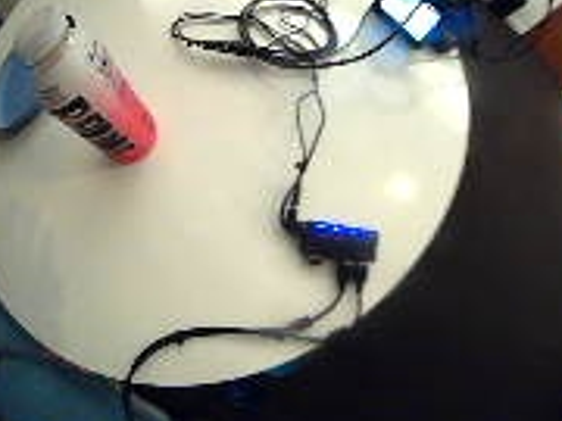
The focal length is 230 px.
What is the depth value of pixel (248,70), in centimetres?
29.1
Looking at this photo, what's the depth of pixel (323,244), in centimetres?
25.0
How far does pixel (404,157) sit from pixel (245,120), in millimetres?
219
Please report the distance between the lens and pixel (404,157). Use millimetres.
289
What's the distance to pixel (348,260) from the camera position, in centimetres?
25.1
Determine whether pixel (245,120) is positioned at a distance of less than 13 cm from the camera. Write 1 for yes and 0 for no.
0
